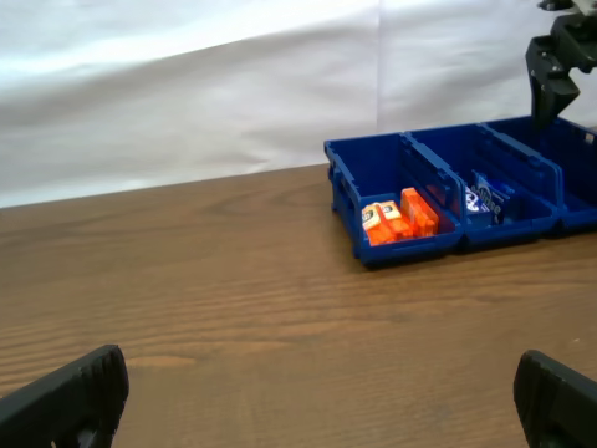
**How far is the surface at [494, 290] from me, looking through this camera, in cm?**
35.6 centimeters

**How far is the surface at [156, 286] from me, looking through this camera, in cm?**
40.6 centimeters

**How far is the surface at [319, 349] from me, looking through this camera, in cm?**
31.9 centimeters

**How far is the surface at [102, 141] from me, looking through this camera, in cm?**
56.5 centimeters

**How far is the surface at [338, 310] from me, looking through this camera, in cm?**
35.3 centimeters

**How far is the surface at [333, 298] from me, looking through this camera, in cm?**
36.8 centimeters

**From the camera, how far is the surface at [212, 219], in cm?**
51.1 centimeters

